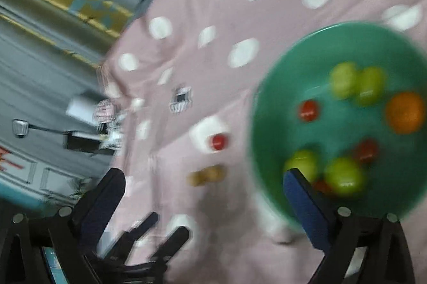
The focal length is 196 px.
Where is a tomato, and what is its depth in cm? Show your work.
Position in the image: (219, 142)
Opposite edges: (208, 142), (228, 142)
Apparent size = 228 - 208 = 20 px
True size ≈ 3.3 cm
Distance from the camera = focal length × true size / apparent size = 196 × 3.3 / 20 = 32.3 cm
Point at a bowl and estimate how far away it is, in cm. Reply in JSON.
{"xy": [272, 110], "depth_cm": 21.9}
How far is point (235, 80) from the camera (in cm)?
36.6
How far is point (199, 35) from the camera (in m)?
0.542
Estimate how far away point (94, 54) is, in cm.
94.1
